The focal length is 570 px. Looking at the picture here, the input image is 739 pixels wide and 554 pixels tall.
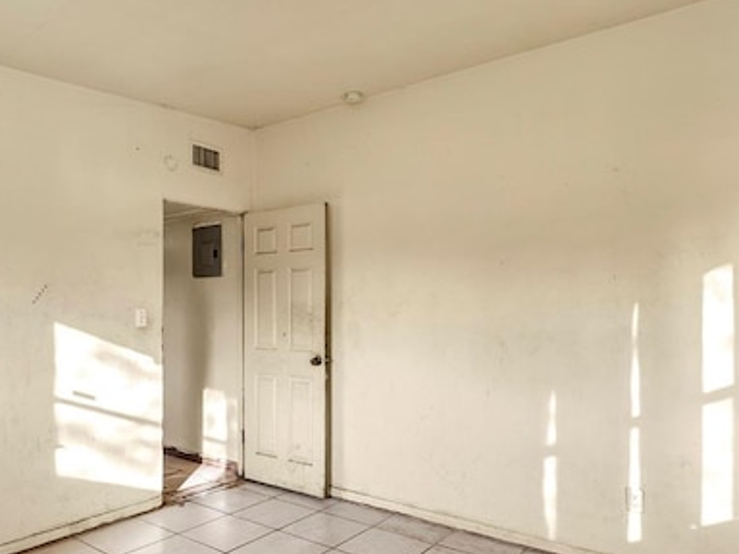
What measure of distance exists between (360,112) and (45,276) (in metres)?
2.33

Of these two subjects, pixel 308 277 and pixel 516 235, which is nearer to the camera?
pixel 516 235

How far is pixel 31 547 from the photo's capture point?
10.1 ft

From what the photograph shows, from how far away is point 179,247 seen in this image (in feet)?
17.0

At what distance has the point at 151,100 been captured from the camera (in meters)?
3.84

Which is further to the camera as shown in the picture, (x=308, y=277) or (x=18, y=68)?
(x=308, y=277)

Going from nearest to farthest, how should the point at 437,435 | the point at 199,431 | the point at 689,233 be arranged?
the point at 689,233
the point at 437,435
the point at 199,431

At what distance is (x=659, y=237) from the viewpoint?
3.05 meters

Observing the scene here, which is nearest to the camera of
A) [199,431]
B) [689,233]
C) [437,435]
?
[689,233]

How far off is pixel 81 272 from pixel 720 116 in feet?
11.6

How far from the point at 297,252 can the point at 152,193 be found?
1098 mm

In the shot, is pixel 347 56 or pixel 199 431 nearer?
pixel 347 56

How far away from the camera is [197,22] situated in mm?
2828

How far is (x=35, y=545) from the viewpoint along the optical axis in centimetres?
309

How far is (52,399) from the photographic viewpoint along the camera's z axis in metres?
3.22

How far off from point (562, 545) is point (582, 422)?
701 mm

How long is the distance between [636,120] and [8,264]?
347cm

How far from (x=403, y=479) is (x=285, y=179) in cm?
237

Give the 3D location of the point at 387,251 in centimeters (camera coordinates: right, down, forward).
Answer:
(11, -17, 392)

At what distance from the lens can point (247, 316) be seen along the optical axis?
4.49 meters

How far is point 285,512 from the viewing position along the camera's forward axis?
3753 mm

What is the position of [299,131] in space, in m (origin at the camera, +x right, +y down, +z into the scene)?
(-0.55, -1.10, 4.38)

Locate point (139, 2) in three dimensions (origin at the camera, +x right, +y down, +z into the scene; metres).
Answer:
(-1.07, -1.26, 2.62)
